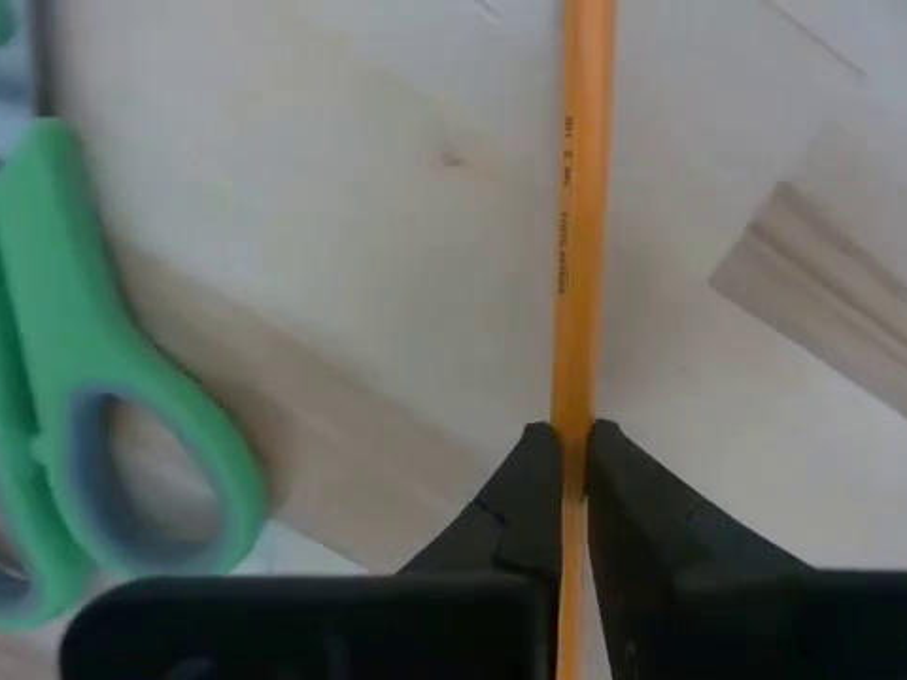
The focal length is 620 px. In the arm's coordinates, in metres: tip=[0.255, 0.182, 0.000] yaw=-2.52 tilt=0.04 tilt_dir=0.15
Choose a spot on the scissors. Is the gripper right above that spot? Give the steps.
Scissors: at (10, 299)
Going straight down, the gripper lands at: (558, 408)
Offset right in the picture ≈ -0.101 m
Offset up in the picture ≈ 0.023 m
Picture right, in the arm's axes = (cos(yaw), sin(yaw)) = (cos(-2.52), sin(-2.52)) = (-0.813, -0.582)
Picture up, in the arm's axes = (-sin(yaw), cos(yaw)) = (0.582, -0.813)
Move = offset right · picture right + offset up · picture up = -0.101 · (-0.813, -0.582) + 0.023 · (0.582, -0.813) = (0.095, 0.040) m
New position = tip + move = (0.255, 0.182) + (0.095, 0.040) = (0.350, 0.222) m
Length of the move = √(0.095² + 0.040²) = 0.103 m
Lined up (within 0.02 m)? 0.103 ≥ 0.02, so no
